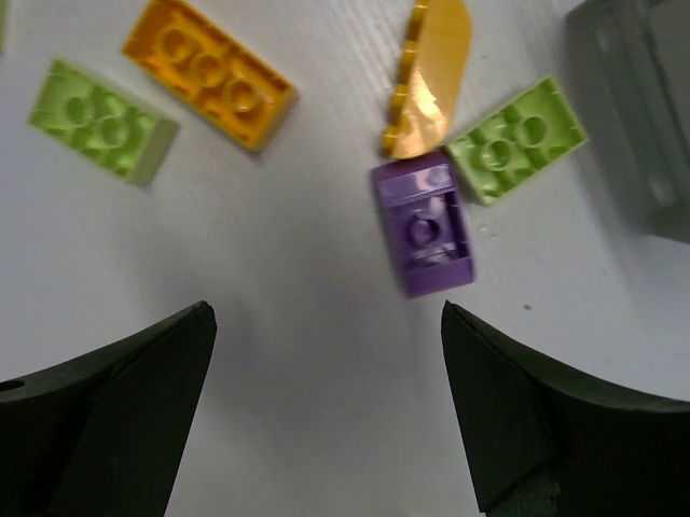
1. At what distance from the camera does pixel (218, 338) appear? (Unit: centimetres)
Somewhere near 21.7 centimetres.
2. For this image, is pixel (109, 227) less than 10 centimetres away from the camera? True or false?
False
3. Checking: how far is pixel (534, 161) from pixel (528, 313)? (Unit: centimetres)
Estimated: 7.7 centimetres.
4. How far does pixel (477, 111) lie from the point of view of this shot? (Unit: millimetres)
About 187 millimetres from the camera.
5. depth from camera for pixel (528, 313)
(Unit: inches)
It's about 8.2 inches away.
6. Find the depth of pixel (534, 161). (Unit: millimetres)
Pixel (534, 161) sits about 173 millimetres away.
